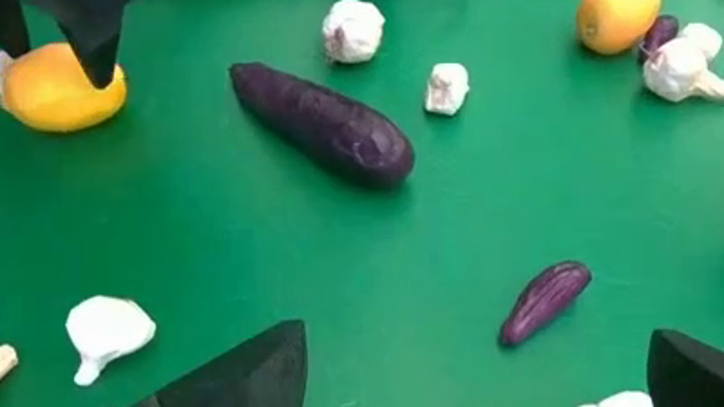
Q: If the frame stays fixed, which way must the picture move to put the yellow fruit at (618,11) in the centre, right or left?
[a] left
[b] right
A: [a]
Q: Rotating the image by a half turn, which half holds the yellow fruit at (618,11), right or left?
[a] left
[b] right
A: [a]
